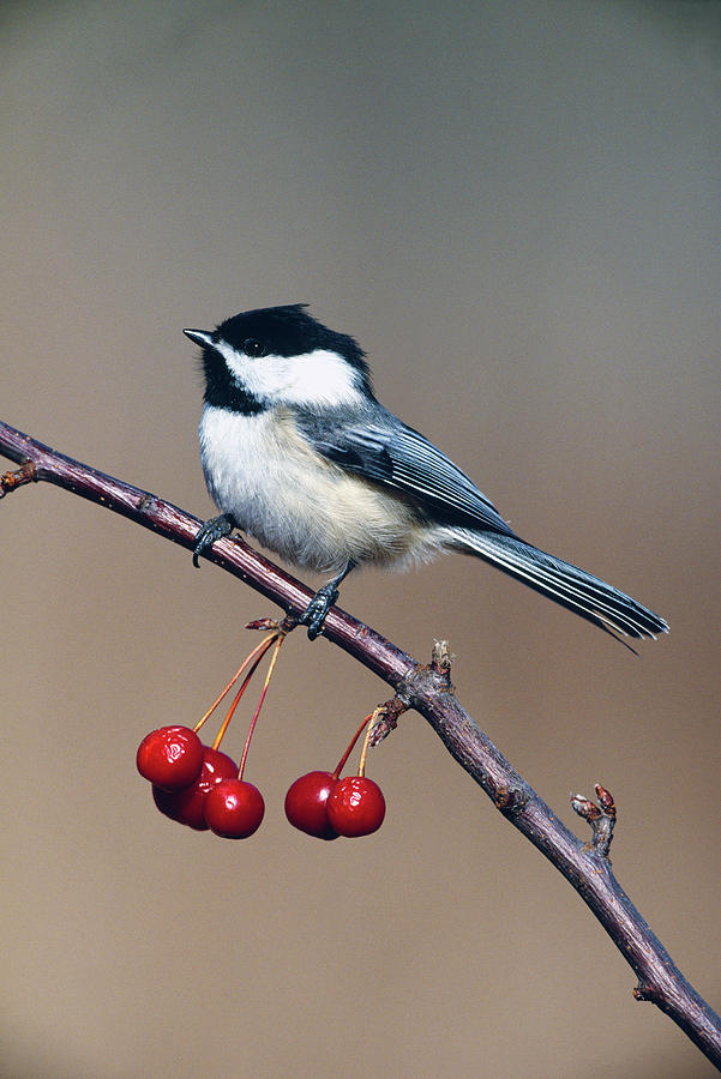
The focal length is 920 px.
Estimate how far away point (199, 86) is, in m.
0.22
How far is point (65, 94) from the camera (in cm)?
21.5
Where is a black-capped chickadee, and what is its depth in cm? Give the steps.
Position in the image: (349, 472)
Opposite edges: (187, 336), (652, 634)
Apparent size = sqrt((652 - 187)**2 + (634 - 336)**2) = 552 px
Physical size ~ 11.6 cm
Distance from the camera = focal length * physical size / apparent size = 920 * 11.6 / 552 = 19.3 cm
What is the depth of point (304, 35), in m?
0.22
